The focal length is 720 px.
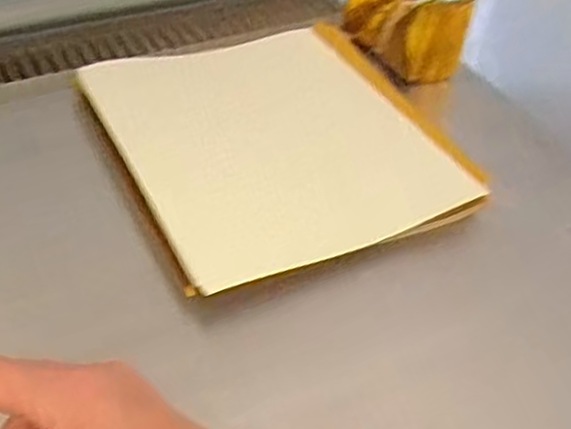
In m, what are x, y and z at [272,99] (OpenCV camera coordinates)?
(-0.010, -0.093, 0.586)

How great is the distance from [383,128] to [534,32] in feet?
1.504

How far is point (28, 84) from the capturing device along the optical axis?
0.618 meters

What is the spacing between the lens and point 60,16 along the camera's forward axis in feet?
2.192

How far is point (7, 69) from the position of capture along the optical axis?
627mm

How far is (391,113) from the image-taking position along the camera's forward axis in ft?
1.868

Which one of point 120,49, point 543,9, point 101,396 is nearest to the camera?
point 101,396

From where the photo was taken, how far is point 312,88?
59.2 centimetres

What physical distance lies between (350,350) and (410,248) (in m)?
0.091

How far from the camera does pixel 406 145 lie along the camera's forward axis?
545 millimetres

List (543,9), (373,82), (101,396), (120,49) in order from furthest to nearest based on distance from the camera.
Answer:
1. (543,9)
2. (120,49)
3. (373,82)
4. (101,396)

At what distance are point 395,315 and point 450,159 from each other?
125 millimetres

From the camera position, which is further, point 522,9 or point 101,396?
point 522,9

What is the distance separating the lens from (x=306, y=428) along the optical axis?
536 millimetres

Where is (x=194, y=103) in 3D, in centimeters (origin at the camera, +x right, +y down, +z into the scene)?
(-7.2, -8.7, 56.8)

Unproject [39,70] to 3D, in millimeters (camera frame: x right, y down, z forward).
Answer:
(-218, -127, 637)

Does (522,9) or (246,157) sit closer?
(246,157)

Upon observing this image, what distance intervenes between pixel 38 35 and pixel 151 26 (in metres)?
0.104

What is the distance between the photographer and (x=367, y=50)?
0.659 meters

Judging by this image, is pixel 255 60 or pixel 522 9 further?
pixel 522 9

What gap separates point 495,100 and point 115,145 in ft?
1.068

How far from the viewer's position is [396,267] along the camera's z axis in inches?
21.10
